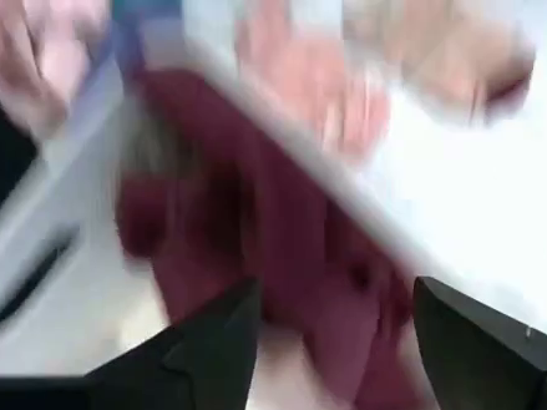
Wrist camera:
Tell me which way, left or right, the TCP should go for the pink garment at pixel (34, 35).
1) right
2) left
Answer:
2) left
Give the up/down error between the gripper's forward axis and the pink garment at pixel (34, 35), measured in the wrist camera view.
1) up: 3.3 inches
2) down: 3.3 inches
Answer:
1) up: 3.3 inches
How far ahead, along the approach direction, is the pink garment at pixel (34, 35) from the gripper fingers?
1) 20.8 inches
2) 79.2 inches
3) 40.6 inches
4) 10.7 inches
Answer:
4) 10.7 inches
